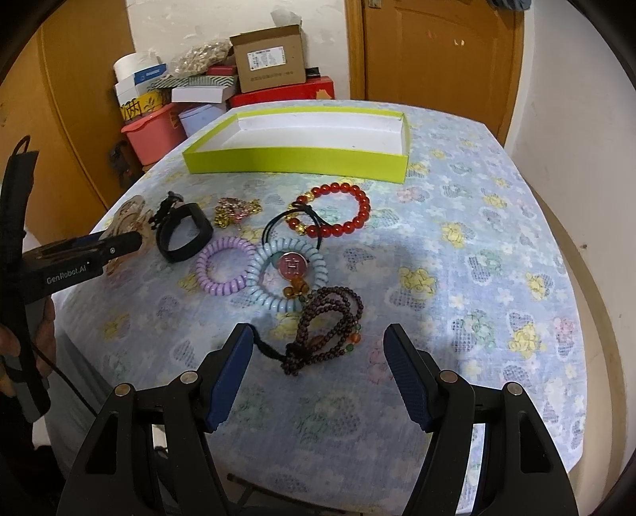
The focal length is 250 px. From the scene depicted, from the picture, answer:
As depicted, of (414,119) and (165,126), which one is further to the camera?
(165,126)

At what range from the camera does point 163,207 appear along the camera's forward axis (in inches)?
8.73

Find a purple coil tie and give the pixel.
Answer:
(227, 266)

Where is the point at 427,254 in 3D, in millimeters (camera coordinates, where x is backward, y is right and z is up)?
(-171, 84, 9)

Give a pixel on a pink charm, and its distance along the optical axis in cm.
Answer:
(290, 274), 16.3 cm

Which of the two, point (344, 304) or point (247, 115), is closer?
point (344, 304)

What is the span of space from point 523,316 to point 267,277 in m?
0.194

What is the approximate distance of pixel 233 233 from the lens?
0.201 meters

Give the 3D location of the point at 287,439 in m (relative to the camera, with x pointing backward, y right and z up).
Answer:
(-0.104, -0.015, -0.090)

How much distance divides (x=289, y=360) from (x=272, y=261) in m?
0.073

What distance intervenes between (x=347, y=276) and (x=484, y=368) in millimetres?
111

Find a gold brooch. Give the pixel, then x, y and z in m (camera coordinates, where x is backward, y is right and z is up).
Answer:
[237,210], at (-0.214, -0.073, 0.051)

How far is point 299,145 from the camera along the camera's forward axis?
0.295 m

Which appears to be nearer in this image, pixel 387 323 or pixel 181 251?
pixel 387 323

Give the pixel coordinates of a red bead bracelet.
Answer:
[338, 210]

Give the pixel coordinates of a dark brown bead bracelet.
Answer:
[338, 310]

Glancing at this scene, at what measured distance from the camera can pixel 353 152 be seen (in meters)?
0.213

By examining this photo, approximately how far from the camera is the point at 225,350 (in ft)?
0.292

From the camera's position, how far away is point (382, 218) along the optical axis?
19.7 centimetres

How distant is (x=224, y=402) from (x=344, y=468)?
2.90 inches

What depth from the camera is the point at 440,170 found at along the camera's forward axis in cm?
24.4

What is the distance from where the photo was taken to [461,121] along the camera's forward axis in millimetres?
358
